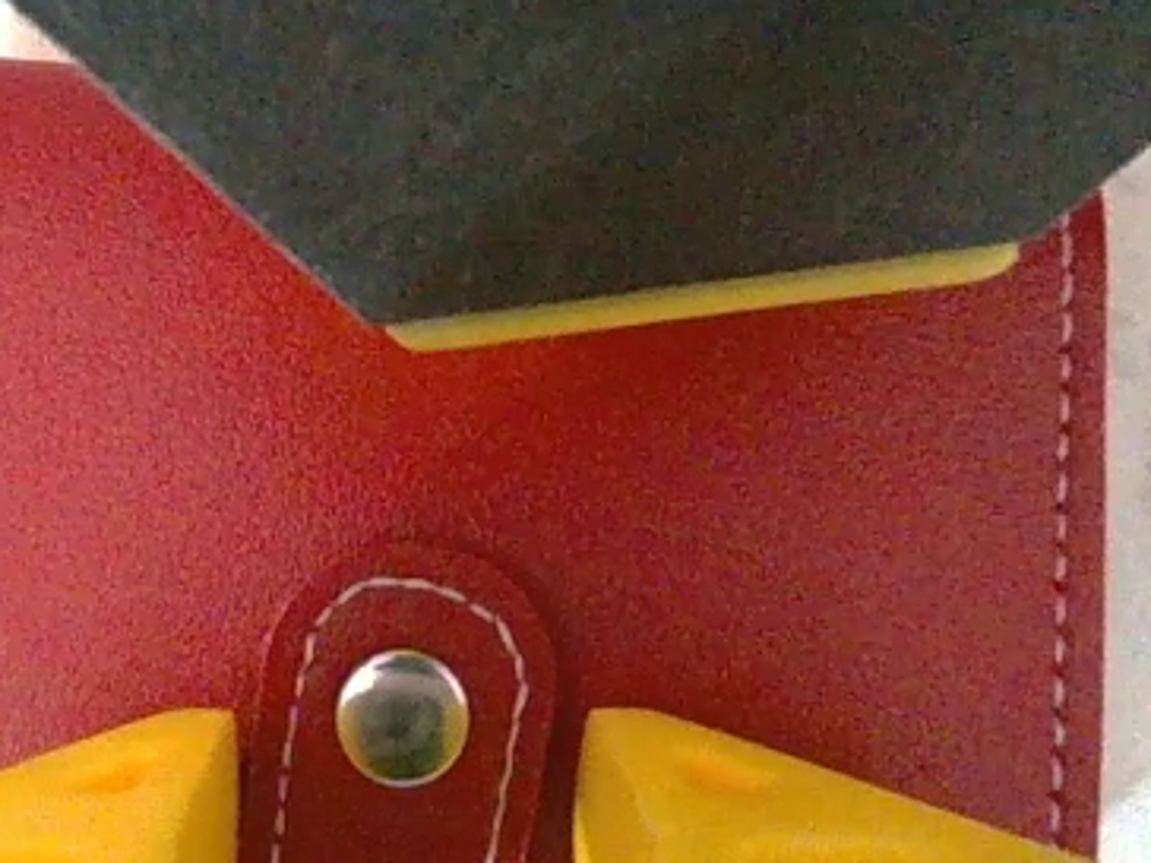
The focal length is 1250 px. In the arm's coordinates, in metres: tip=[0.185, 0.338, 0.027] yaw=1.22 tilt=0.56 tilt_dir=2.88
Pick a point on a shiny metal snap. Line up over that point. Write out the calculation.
Shiny metal snap: at (406, 716)
Going straight down, the gripper lands at: (416, 773)
Gap right in the image ≈ 0.001 m
Gap up in the image ≈ 0.004 m
Image right, in the arm's axes = (cos(yaw), sin(yaw)) = (cos(1.22), sin(1.22)) = (0.344, 0.939)
Image up, in the arm's axes = (-sin(yaw), cos(yaw)) = (-0.939, 0.344)
Move = gap right × image right + gap up × image up = 0.001 × (0.344, 0.939) + 0.004 × (-0.939, 0.344) = (-0.003, 0.002) m
New position = tip + move = (0.185, 0.338) + (-0.003, 0.002) = (0.182, 0.340) m
Distance to move = √((-0.003)² + 0.002²) = 0.004 m
Lined up before moving (within 0.02 m)? 0.004 < 0.02, so yes
